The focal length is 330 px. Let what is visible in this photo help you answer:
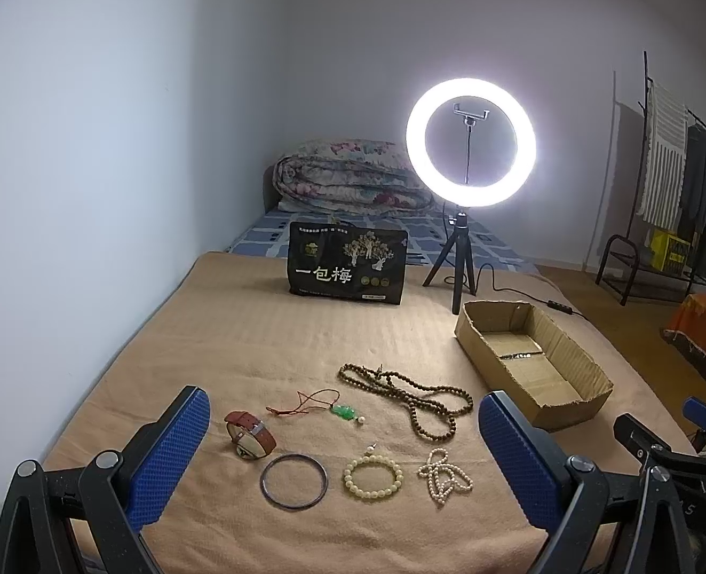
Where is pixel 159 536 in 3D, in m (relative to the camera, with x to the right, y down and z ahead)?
(-0.184, 0.240, 0.206)

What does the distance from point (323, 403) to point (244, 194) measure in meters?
0.91

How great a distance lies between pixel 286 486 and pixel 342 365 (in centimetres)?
21.8

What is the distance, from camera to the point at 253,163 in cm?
115.2

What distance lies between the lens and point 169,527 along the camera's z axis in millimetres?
219

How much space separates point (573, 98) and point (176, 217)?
233.9 centimetres

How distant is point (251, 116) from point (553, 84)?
1.86 meters

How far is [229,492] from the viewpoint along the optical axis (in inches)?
10.82

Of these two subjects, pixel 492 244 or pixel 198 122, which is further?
pixel 492 244

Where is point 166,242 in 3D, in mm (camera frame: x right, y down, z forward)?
(-391, -97, 609)

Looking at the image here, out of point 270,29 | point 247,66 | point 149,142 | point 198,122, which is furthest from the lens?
point 270,29

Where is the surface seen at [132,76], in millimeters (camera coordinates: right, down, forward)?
(-369, -365, 379)

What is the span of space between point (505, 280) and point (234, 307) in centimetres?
69.9

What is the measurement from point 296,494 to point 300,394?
0.15m

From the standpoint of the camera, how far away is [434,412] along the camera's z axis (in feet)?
1.32

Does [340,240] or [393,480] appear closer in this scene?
[393,480]

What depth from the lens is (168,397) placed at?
37.8 cm

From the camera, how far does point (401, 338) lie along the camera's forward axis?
1.832 ft

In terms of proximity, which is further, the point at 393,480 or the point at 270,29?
the point at 270,29

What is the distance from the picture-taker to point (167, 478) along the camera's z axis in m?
0.07

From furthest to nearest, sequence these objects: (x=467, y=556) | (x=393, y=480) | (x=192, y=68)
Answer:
(x=192, y=68)
(x=393, y=480)
(x=467, y=556)

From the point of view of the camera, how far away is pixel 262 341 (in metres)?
0.52

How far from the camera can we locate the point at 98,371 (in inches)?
15.36
